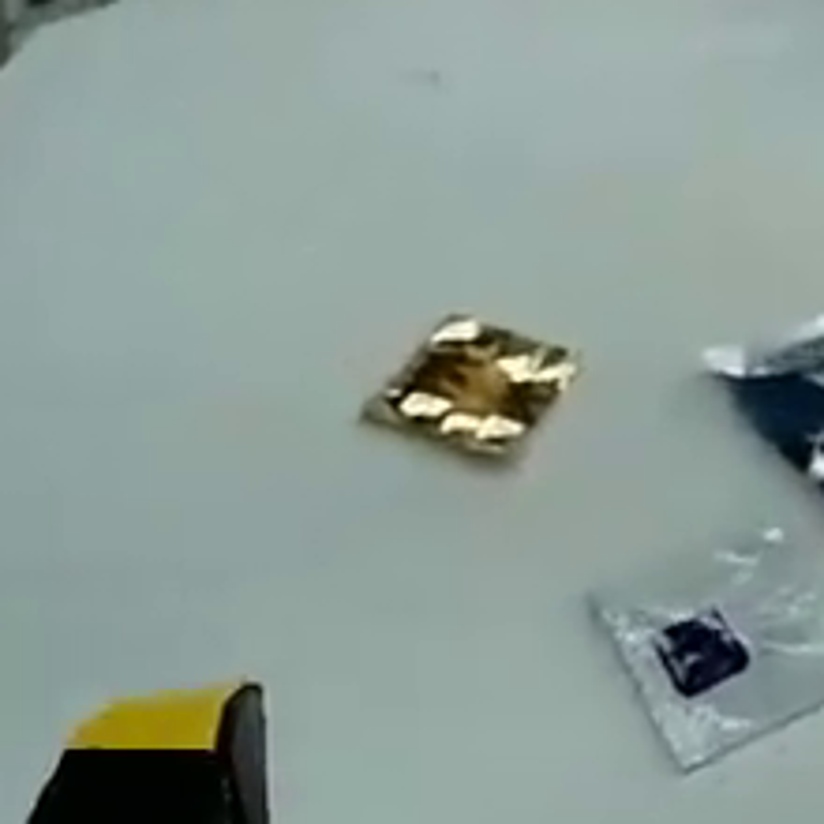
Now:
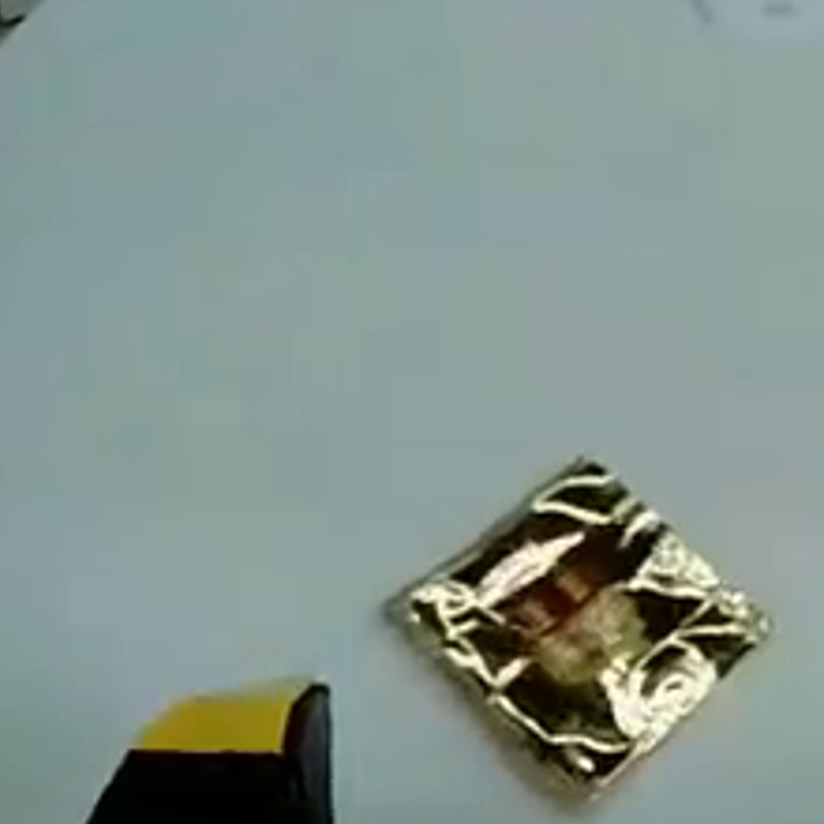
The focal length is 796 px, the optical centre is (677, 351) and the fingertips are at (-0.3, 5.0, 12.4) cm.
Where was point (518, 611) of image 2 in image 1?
[437, 386]
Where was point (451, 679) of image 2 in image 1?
[405, 429]
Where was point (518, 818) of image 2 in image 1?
[461, 483]
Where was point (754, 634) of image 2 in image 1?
[576, 365]
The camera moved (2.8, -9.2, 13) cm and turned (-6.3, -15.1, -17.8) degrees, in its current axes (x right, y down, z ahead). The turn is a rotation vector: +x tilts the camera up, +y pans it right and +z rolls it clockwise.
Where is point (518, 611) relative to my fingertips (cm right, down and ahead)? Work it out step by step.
Same point in image 1: (437, 386)
Lens distortion: small
Without the rotation = (437, 386) rotated by (6.3, 15.1, 17.8) degrees = (664, 259)
Disparity in y = 259 - 611 = -352 px
Pixels from centre = 259 - 351 = -92 px
Depth = (focal length * move down - pixels from centre * move ahead) / disparity = (796 * (-9.2) - (-92) * 13) / (-352) = (-7323.2 - (-1196)) / (-352) = -6127.2 / (-352) = 17.4 cm
Right of the camera ~ -3.7 cm
Down from the camera ~ 6.0 cm
From the fingertips = (right, down, depth) - fingertips = (-3.7, 6.0, 17.4) - (-0.3, 5.0, 12.4) = (-3.4, 1.0, 5.0) cm
If I closed now, would that point be between the fingertips? no
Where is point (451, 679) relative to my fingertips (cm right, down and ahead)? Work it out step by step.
Same point in image 1: (405, 429)
Lens distortion: too large to triangulate
Estimated depth ~ 15.7 cm
Right of the camera ~ -4.9 cm
Down from the camera ~ 7.1 cm
From the fingertips = (right, down, depth) - fingertips = (-4.9, 7.1, 15.7) - (-0.3, 5.0, 12.4) = (-4.6, 2.1, 3.3) cm
If I closed now, would that point be between the fingertips? no
